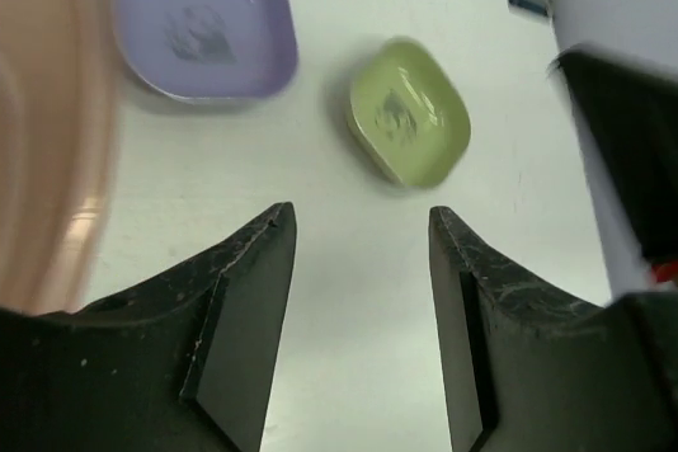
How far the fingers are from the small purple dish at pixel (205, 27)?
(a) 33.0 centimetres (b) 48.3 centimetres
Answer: a
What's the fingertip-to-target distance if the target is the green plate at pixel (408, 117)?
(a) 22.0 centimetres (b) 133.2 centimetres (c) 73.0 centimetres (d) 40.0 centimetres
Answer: d
